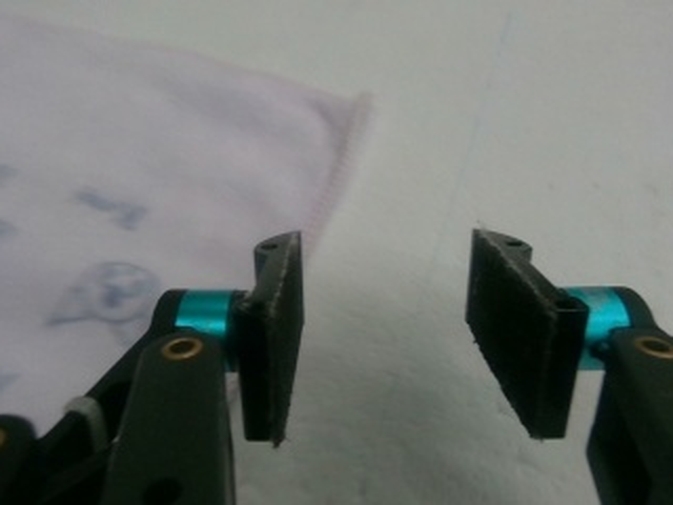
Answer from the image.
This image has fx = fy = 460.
the depth at the spot at (213, 308)? Reply in plain English.
Relative to the camera, the spot at (213, 308) sits at a depth of 0.078 meters.
From where this photo was taken, how far away is the spot at (104, 354)? Reply in plain English.
The range from the camera to the spot at (104, 354) is 0.123 meters.
how about the spot at (196, 173), is it farther than 0.068 meters from the camera
Yes.
How far away from the viewer does the spot at (659, 224) sit? Reply in plain English.
Along the camera's viewing axis, the spot at (659, 224) is 0.141 meters out.
What's the depth of the spot at (78, 184) in this frame? Reply in plain English.
The depth of the spot at (78, 184) is 0.157 meters.
depth of the spot at (293, 226)
Reply in plain English.
The camera is separated from the spot at (293, 226) by 0.145 meters.
At what distance from the camera does the spot at (318, 251) appear? Reply in plain English.
Measured from the camera, the spot at (318, 251) is 0.139 meters away.
